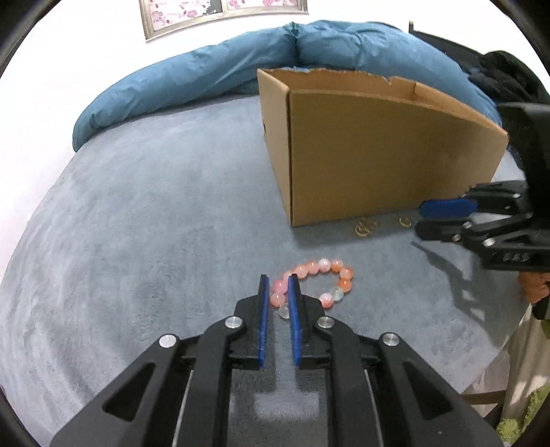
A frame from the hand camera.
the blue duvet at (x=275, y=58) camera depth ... 18.4 in.
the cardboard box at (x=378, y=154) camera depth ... 5.2 in.
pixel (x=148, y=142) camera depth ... 13.7 in.
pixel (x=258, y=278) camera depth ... 5.8 in.
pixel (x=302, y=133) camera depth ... 4.6 in.
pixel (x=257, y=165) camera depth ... 9.9 in.
